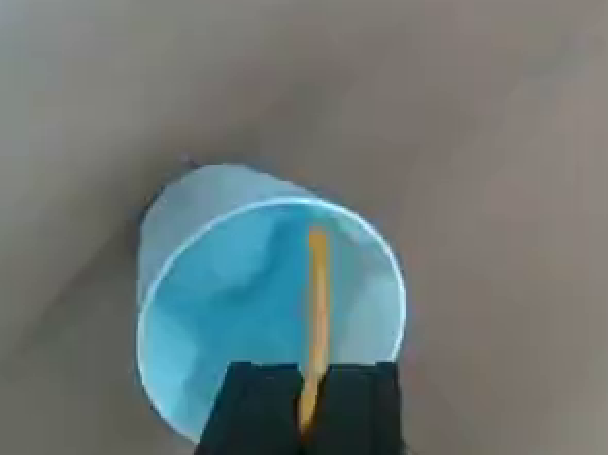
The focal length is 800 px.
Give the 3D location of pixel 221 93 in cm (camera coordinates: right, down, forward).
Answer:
(-2.9, -4.8, 28.2)

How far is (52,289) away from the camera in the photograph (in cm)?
28.7

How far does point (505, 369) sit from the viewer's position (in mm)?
348

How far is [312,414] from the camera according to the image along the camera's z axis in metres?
0.133

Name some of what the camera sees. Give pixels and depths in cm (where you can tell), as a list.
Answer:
- blue IKEA cup (238, 293): 29.6 cm
- gray cup brush (312, 309)

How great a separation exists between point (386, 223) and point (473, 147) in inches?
1.82

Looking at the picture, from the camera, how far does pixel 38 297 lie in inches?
11.27

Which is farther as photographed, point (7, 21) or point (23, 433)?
point (23, 433)

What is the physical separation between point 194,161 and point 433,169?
0.306 feet

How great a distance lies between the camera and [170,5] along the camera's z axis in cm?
26.9

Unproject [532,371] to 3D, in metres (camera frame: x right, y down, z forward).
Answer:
(0.101, 0.064, 0.353)

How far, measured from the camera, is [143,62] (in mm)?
272

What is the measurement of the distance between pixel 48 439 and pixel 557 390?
214 millimetres

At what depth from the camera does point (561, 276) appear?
0.342 metres

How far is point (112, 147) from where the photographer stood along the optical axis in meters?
0.277

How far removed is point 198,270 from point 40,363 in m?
0.064

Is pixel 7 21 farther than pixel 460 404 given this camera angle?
No

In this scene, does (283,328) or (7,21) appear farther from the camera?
(283,328)
